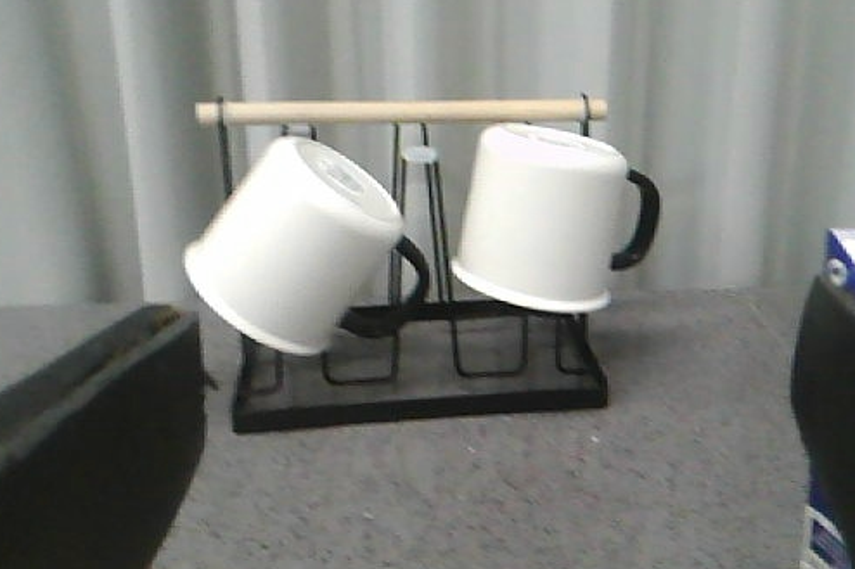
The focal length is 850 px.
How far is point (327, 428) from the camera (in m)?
0.502
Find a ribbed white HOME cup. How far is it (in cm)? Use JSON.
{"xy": [302, 234], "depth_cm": 44.0}
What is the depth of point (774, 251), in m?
0.715
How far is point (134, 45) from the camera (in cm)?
60.2
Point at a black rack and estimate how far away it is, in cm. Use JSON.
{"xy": [462, 357], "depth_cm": 57.2}
